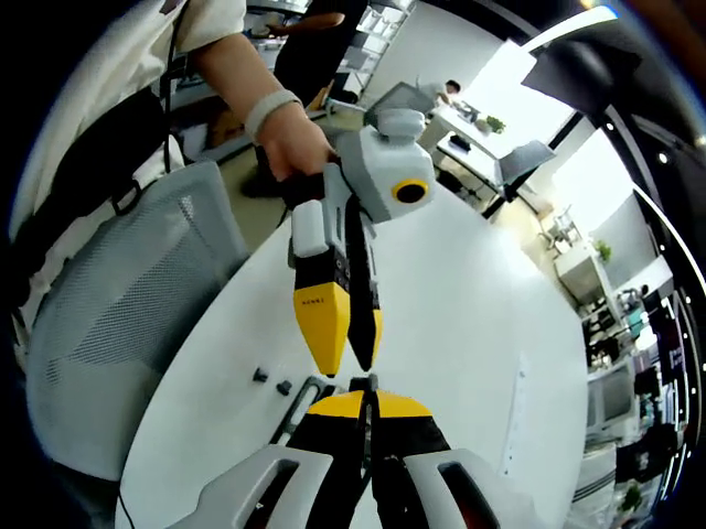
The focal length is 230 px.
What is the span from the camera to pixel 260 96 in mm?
165

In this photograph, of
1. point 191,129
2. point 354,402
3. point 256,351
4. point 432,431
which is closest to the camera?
point 432,431

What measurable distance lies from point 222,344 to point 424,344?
307 mm

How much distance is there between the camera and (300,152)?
0.557ft

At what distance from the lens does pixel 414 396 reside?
0.32 m

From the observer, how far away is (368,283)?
181mm

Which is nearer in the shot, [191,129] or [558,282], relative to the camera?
[191,129]

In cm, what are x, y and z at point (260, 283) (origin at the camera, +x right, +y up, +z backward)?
(-14.7, -0.7, -31.6)

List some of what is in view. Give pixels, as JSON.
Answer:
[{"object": "mesh chair", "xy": [134, 320]}]

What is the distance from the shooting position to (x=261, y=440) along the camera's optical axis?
21.5cm

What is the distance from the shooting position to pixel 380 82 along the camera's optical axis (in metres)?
2.37

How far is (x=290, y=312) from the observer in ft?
1.03

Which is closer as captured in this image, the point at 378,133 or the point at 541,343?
the point at 378,133

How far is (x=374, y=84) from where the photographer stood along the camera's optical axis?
7.906ft

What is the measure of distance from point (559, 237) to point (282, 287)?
4471 mm

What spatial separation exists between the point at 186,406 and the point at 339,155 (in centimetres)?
32.1

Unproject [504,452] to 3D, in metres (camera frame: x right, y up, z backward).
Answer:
(0.287, -0.352, -0.311)

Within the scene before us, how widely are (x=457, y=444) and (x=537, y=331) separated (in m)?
0.45
